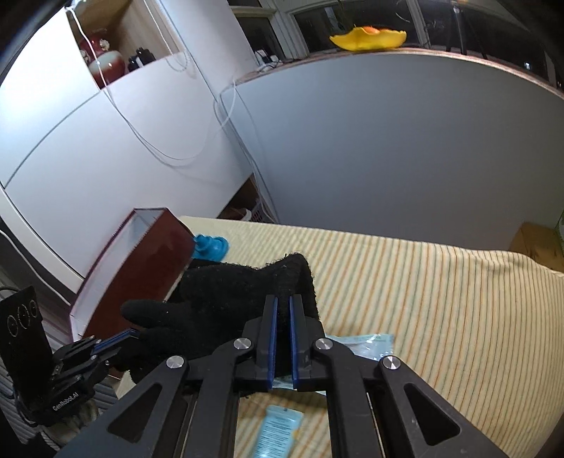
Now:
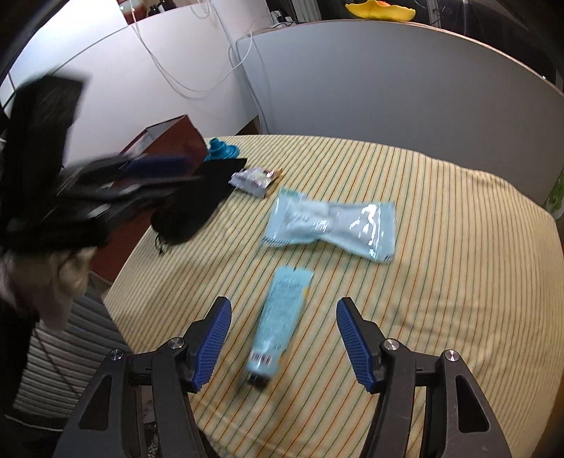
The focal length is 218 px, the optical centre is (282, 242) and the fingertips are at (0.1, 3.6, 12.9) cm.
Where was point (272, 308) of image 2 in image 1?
[265, 446]
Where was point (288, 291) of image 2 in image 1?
[278, 431]
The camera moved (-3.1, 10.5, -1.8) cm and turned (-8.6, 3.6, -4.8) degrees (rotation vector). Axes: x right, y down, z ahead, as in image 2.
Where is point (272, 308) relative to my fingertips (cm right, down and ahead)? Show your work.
In image 1: (265, 446)
Lens distortion: too large to triangulate
Estimated depth ≈ 17.1 cm
Right of the camera ≈ -0.8 cm
Down from the camera ≈ 5.4 cm
Offset = (right, down, depth) − fingertips = (-0.8, 5.4, 17.1) − (0.1, 3.6, 12.9) = (-0.9, 1.8, 4.2) cm
Between the fingers? no
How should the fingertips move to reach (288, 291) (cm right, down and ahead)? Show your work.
In image 1: (278, 431)
Lens distortion: too large to triangulate
Estimated depth ≈ 18.1 cm
Right of the camera = (x − centre x) × depth ÷ focal length = (288 − 282) × 18.1 ÷ 218 = 0.5 cm
Down from the camera = (y − centre y) × depth ÷ focal length = (291 − 242) × 18.1 ÷ 218 = 4.1 cm
Offset = (right, down, depth) − fingertips = (0.5, 4.1, 18.1) − (0.1, 3.6, 12.9) = (0.4, 0.5, 5.2) cm
Between the fingers? no
